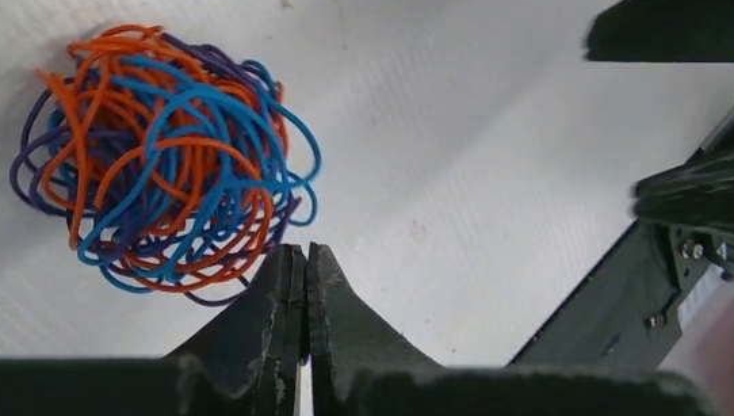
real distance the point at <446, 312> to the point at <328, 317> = 21.3 centimetres.
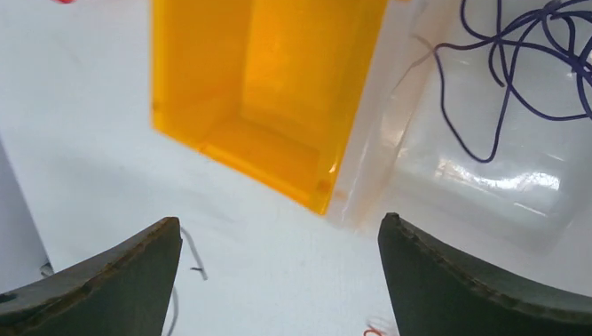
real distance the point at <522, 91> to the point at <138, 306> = 19.5 centimetres.
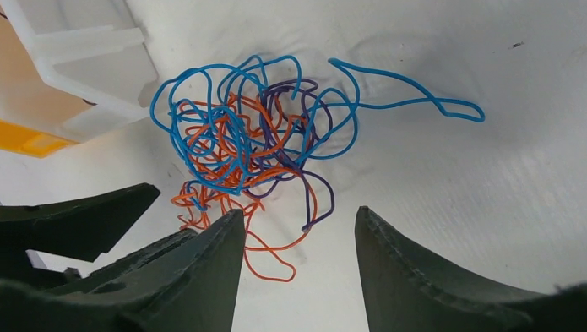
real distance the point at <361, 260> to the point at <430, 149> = 8.2 centimetres.
